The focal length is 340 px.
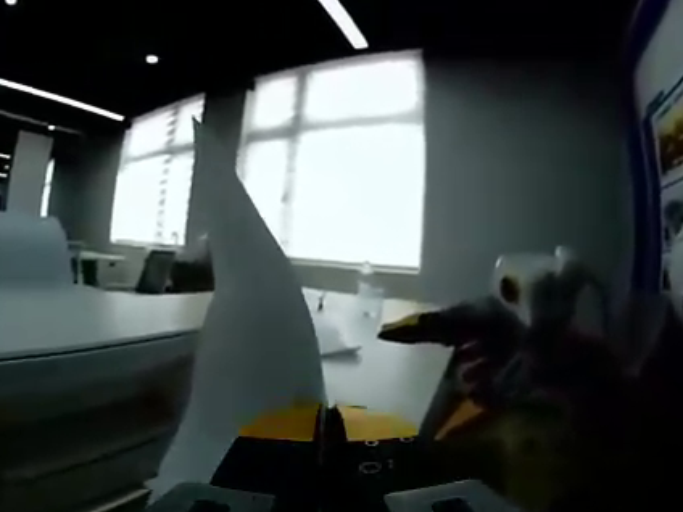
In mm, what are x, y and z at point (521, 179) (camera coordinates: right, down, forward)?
(1199, -496, 1991)

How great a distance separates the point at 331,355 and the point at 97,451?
0.590 metres

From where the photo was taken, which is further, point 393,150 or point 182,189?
point 182,189

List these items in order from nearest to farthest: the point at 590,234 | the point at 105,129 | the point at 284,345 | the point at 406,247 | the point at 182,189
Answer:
the point at 284,345
the point at 590,234
the point at 406,247
the point at 182,189
the point at 105,129

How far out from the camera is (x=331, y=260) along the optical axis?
263.0 cm

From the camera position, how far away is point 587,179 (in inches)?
69.58

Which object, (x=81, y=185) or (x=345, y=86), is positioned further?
(x=81, y=185)

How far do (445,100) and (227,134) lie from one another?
6.829ft

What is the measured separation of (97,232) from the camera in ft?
13.321

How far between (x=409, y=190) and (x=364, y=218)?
0.396 meters

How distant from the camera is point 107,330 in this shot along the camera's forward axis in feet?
0.864

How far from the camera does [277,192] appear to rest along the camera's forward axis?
283.7cm

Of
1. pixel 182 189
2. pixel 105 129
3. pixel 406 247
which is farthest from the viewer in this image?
pixel 105 129

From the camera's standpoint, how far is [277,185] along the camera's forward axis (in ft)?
9.332

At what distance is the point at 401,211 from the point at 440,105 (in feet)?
2.777

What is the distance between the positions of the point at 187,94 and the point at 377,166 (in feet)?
8.401

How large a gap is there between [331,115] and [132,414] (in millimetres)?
2692

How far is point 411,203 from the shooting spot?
7.779 feet

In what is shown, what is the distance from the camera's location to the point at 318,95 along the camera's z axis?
8.829 ft

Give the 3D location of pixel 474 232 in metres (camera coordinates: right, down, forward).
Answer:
(0.889, -0.151, 2.144)

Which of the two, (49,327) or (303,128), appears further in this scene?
(303,128)

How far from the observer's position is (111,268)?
282.3 cm

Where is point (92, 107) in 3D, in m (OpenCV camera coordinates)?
(-2.976, -1.791, 2.976)
